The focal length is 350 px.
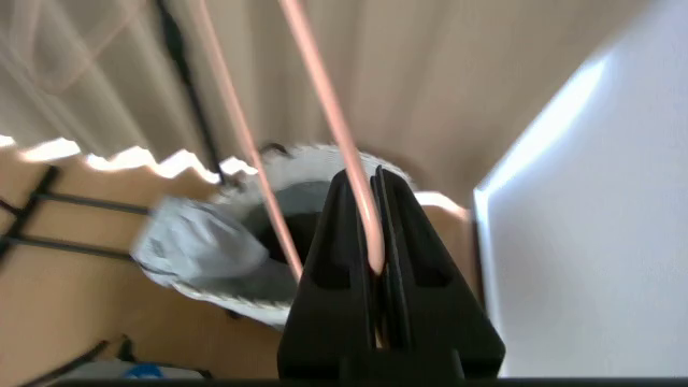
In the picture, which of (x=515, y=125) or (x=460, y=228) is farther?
(x=460, y=228)

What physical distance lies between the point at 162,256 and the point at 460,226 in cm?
93.6

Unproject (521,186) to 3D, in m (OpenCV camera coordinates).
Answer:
(0.503, -0.017, 0.978)

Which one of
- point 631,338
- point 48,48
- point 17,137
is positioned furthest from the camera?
point 17,137

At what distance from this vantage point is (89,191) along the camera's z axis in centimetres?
109.7

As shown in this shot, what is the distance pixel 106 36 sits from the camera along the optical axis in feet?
2.484

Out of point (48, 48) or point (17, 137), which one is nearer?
point (48, 48)

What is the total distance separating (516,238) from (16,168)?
153.4 centimetres

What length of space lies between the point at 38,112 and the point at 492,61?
1.213 meters

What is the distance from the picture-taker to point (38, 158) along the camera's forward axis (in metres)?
1.114

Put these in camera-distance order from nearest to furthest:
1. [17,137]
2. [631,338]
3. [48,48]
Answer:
[631,338] → [48,48] → [17,137]

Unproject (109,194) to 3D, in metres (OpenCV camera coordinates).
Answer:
(-0.738, 0.004, 1.103)

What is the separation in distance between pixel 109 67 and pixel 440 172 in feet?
3.153

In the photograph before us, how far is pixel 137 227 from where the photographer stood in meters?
1.068

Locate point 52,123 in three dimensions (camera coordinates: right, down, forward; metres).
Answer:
(-0.856, -0.206, 1.023)

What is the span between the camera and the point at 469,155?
1.057 metres

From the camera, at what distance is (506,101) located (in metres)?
0.863

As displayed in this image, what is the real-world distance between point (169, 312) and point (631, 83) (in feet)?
4.032

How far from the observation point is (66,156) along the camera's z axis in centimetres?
112.5

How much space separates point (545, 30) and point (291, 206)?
0.719 metres

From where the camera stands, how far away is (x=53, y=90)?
882 mm

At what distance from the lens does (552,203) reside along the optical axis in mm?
853

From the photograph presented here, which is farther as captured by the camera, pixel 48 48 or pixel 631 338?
pixel 48 48
